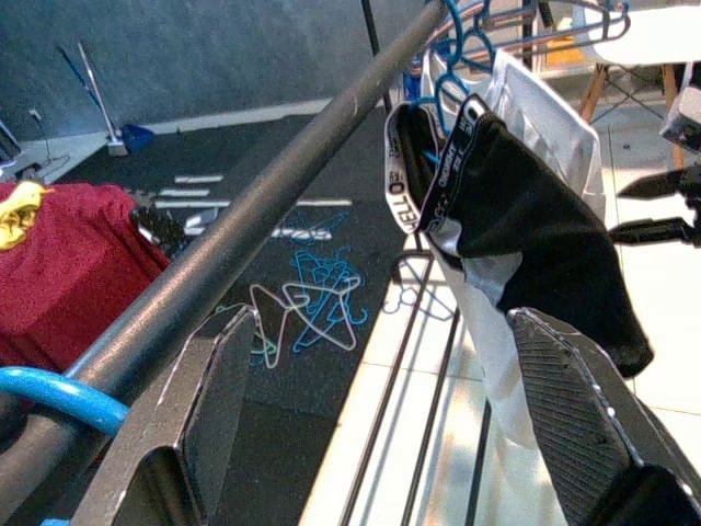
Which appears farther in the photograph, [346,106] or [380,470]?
[380,470]

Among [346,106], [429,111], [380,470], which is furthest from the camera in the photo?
[380,470]

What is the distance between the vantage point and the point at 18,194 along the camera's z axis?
1265 mm

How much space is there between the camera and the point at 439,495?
2.963ft

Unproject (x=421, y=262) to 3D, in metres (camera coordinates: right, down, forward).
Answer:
(0.210, -0.002, 1.428)

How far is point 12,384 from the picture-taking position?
0.323ft

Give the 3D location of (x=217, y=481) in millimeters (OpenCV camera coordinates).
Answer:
(-26, 41, 84)

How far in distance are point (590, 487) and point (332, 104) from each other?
0.194 metres

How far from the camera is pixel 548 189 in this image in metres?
0.345

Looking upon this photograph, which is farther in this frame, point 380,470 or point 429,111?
point 380,470

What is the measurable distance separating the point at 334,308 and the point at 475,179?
3.312ft

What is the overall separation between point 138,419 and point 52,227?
1.369 m

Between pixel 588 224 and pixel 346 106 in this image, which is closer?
pixel 346 106

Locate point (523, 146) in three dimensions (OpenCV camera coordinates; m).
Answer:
(0.134, -0.094, 0.355)

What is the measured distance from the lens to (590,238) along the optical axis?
1.096 ft

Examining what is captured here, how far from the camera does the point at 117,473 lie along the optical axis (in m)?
0.062

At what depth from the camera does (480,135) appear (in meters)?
0.366

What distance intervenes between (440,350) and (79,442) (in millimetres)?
1127

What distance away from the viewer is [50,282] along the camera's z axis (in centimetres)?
111.2

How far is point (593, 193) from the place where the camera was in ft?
1.446

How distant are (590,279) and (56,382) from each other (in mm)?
349

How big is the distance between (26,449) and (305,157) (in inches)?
5.38

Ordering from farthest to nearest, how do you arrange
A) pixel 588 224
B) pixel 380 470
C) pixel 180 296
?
pixel 380 470 → pixel 588 224 → pixel 180 296
